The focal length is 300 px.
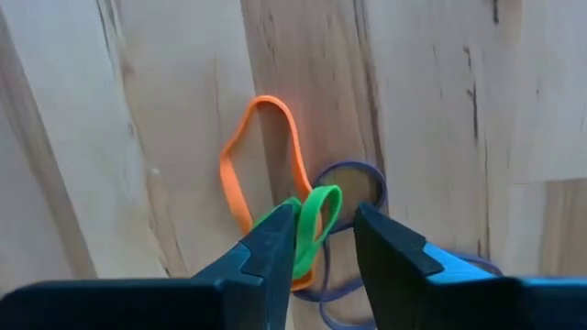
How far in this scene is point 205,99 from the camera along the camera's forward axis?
0.355 feet

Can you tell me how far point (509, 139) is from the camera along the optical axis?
10.2cm

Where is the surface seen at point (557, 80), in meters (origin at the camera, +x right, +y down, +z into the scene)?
(0.083, -0.028, 0.095)

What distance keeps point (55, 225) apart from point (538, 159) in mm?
195

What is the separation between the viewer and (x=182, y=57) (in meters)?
0.10

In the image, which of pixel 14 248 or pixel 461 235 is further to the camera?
pixel 14 248

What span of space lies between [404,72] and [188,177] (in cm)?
8.8

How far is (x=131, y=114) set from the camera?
112 mm

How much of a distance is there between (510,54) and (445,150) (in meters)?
0.04

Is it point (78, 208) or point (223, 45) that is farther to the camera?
point (78, 208)

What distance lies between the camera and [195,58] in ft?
0.34

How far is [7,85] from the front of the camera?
11.4 cm

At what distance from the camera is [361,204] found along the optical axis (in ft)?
0.34

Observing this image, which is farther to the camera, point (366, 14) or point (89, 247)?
point (89, 247)

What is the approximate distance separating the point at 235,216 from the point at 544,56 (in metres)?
0.12

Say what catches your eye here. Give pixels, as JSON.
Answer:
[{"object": "orange band", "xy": [261, 174]}, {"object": "dark band", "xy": [362, 187]}, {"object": "green band", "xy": [316, 215]}]

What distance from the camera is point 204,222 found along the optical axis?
0.401ft

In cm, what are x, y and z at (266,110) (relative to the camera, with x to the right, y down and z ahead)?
(-1.2, -2.0, 10.7)
